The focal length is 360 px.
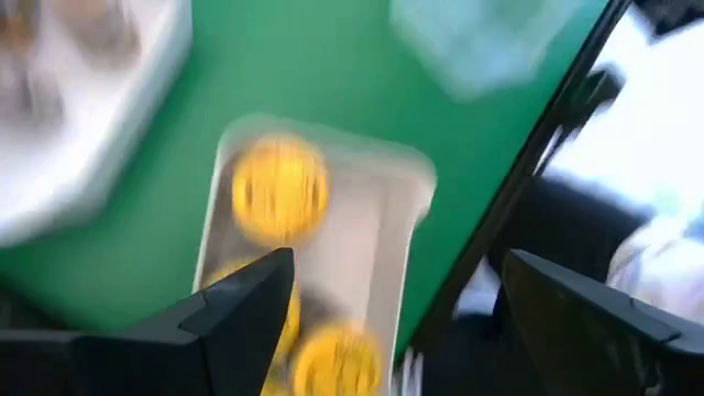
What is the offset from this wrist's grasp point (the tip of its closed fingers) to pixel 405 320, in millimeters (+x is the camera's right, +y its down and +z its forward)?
(34, 87, 206)

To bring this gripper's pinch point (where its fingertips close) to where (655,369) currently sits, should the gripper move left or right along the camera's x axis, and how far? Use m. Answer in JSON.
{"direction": "right", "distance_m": 0.039}

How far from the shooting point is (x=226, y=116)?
27.5 centimetres

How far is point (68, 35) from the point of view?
0.238 meters

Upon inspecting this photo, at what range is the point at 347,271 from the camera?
0.297 m

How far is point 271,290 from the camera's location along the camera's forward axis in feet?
0.287

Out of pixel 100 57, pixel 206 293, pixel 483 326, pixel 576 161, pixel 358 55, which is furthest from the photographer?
pixel 576 161

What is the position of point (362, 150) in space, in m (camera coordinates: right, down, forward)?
(0.006, -0.044, 0.306)

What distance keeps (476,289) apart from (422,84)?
0.198 m

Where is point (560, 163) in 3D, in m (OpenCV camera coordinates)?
(0.212, -0.039, 0.366)

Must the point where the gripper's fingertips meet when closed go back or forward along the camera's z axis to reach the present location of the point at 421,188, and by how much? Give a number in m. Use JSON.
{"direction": "forward", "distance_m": 0.147}

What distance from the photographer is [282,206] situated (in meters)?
0.174

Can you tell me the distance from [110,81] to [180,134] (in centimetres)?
5.7

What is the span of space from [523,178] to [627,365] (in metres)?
0.313

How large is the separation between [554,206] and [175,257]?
355 mm

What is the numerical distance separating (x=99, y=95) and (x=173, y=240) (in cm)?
11.3

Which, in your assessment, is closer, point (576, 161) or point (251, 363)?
point (251, 363)

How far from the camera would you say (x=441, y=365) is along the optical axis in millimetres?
323

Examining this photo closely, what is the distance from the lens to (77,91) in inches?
9.59

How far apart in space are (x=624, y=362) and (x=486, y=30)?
14.01 inches

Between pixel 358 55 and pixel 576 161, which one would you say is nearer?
pixel 358 55

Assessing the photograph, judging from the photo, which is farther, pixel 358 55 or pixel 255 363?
pixel 358 55

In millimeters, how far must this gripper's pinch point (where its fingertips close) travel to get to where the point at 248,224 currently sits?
87

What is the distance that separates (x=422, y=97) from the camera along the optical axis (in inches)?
12.73

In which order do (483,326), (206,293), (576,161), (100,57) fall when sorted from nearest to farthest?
(206,293)
(100,57)
(483,326)
(576,161)

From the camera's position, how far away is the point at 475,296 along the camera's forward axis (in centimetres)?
33.5

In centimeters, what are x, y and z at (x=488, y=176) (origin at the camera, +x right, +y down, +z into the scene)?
(12.8, -2.4, 34.1)
